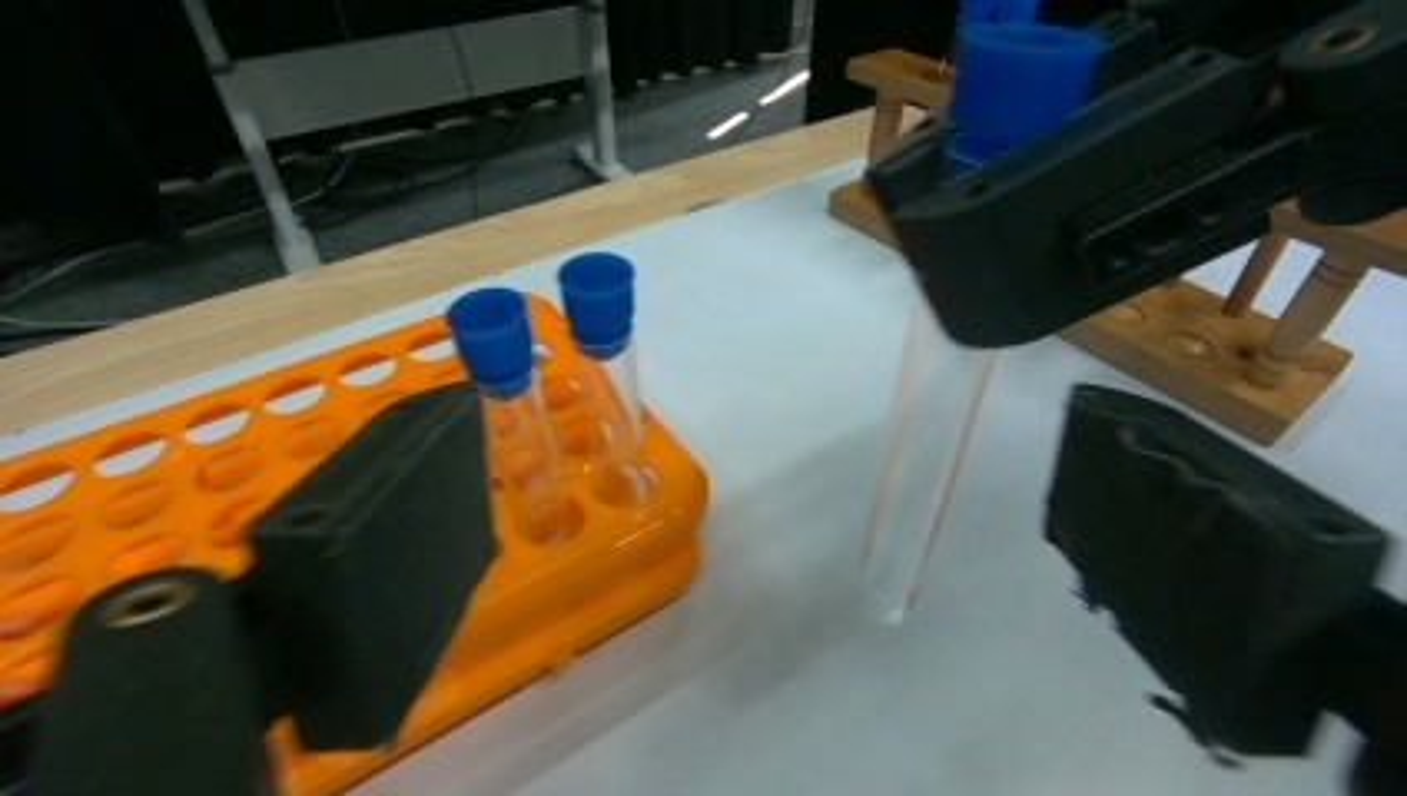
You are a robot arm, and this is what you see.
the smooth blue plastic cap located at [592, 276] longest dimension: 22 mm
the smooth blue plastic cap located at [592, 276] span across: 14 mm
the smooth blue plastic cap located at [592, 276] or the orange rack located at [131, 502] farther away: the orange rack
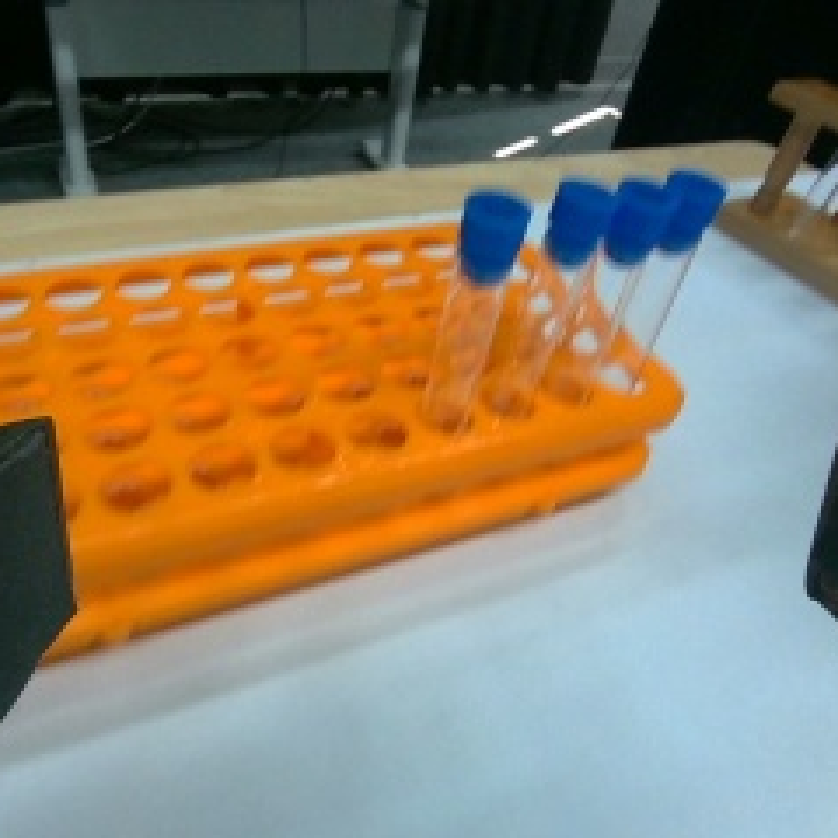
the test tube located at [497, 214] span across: 15 mm
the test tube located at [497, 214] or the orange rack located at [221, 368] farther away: the orange rack
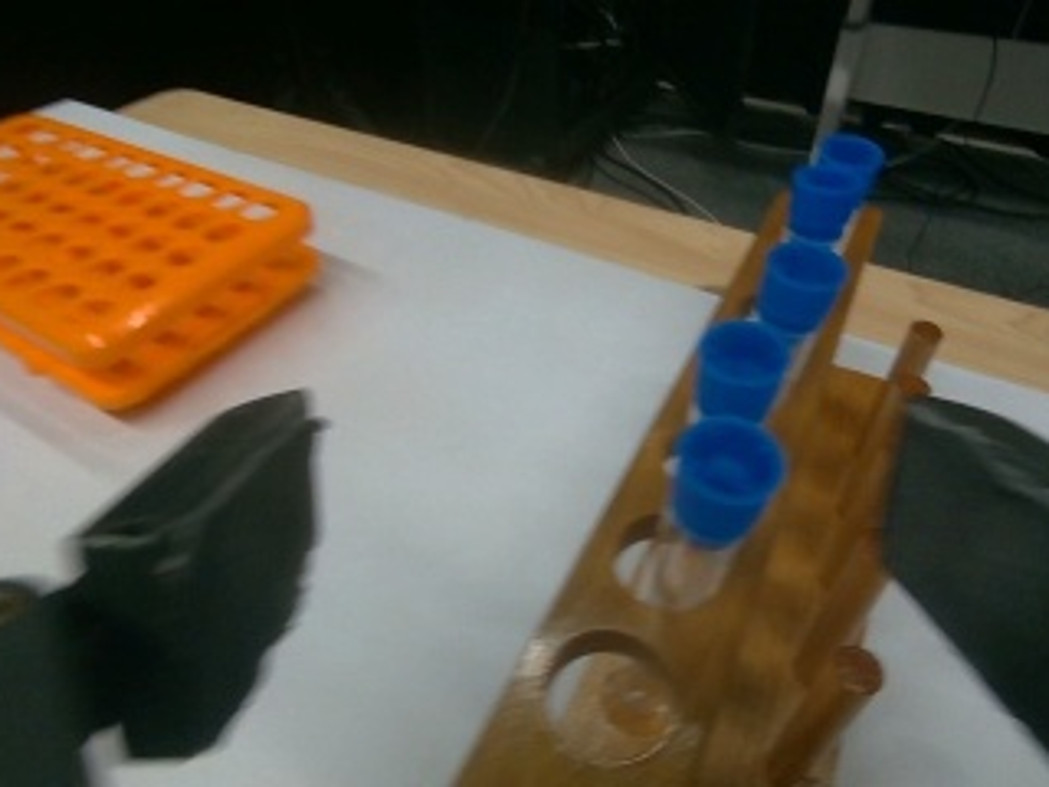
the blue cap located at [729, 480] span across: 16 mm
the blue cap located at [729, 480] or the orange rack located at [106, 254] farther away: the orange rack
